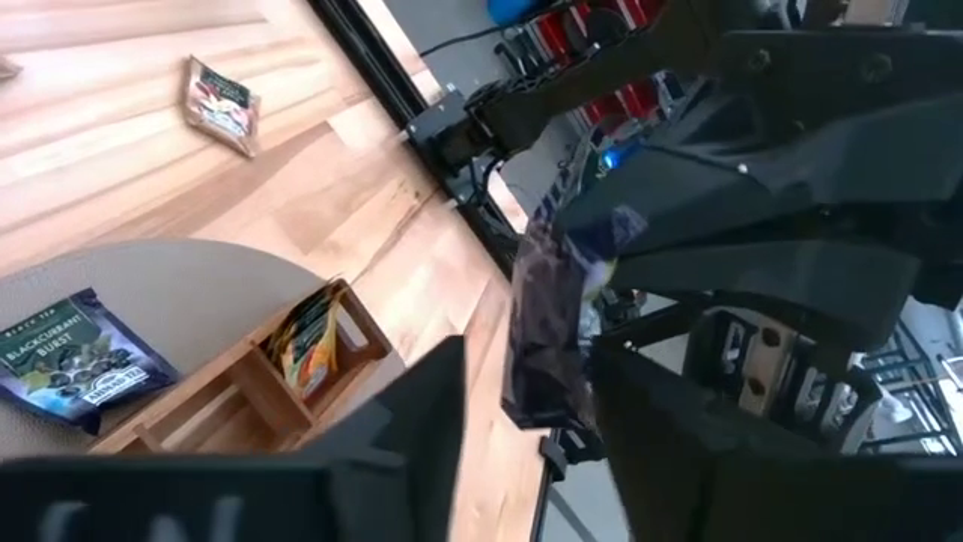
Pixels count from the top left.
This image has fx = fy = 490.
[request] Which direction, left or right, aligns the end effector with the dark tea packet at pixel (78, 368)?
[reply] Pretty sure it's left.
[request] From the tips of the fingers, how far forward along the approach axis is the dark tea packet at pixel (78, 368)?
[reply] Approx. 134mm.
